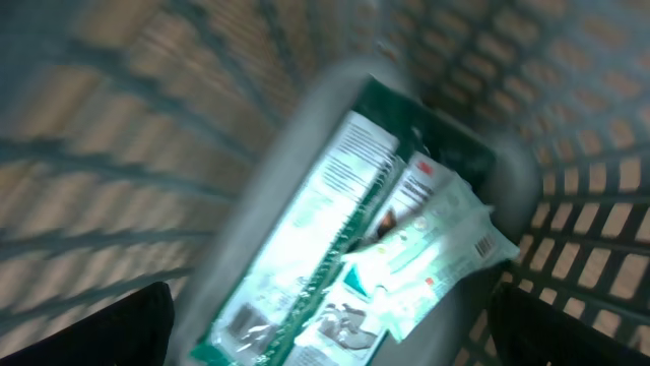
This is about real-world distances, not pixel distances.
### Tell me the distance between the point at <310, 72> and the point at <283, 309>.
The real-world distance between the point at <310, 72> and the point at <283, 309> is approximately 21.3 cm.

### The point at <587, 284> further away than the point at <223, 308>? Answer yes or no.
No

### Compute the norm of the vector from the point at <366, 295> to the point at <587, 284>.
Going straight from the point at <366, 295> to the point at <587, 284> covers 15.8 cm.

### Taking depth into account, what's the distance between the point at <406, 246> and the point at <223, 308>?
The actual distance between the point at <406, 246> and the point at <223, 308> is close to 17.2 cm.

